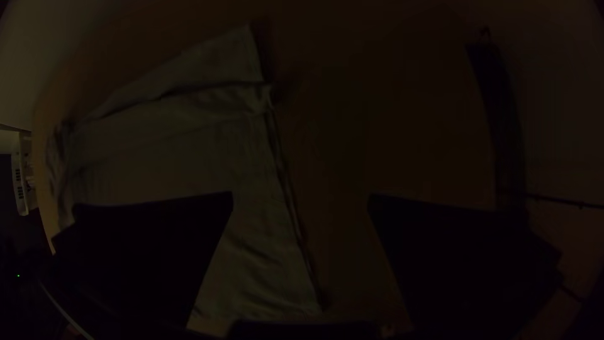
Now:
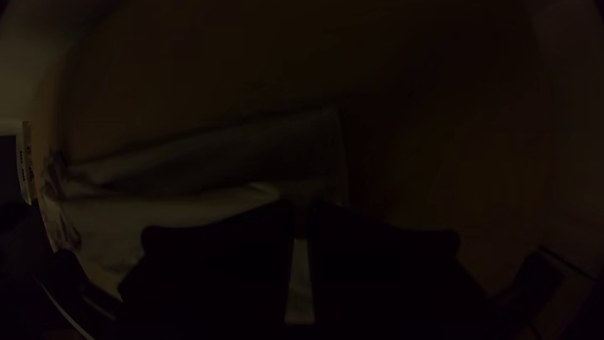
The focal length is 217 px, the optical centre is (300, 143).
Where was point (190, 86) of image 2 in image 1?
[181, 31]
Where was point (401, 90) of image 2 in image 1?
[296, 9]
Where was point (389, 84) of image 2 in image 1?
[289, 8]
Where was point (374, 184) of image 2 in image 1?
[285, 56]
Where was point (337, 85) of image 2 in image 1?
[259, 14]
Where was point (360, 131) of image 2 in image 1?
[273, 31]
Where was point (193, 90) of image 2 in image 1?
[183, 33]
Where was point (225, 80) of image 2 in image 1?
[201, 24]
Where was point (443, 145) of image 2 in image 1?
[330, 31]
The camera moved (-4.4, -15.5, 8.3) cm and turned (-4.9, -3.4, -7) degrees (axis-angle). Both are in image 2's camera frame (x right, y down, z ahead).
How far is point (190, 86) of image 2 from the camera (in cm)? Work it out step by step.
In image 1: (181, 31)
Lens distortion: too large to triangulate
Estimated depth ≈ 15.9 cm
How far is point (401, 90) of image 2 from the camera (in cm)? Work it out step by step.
In image 1: (296, 9)
Lens distortion: too large to triangulate
Estimated depth ≈ 14.6 cm
